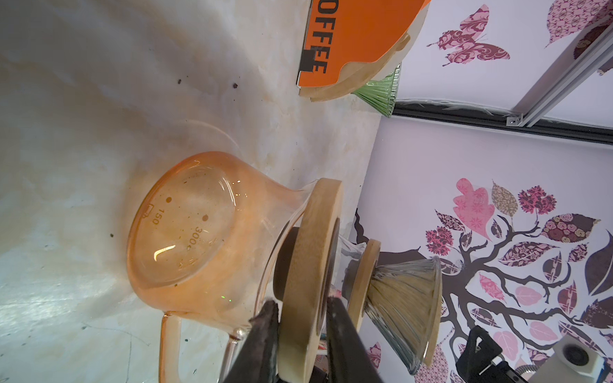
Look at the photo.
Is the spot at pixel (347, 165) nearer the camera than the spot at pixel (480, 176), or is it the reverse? the spot at pixel (347, 165)
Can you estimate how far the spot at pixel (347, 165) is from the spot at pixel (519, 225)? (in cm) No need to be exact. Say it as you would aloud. fifty-seven centimetres
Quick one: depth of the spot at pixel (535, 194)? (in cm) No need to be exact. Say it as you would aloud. seventy-one centimetres
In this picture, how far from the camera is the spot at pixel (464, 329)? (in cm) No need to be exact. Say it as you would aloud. seventy-one centimetres
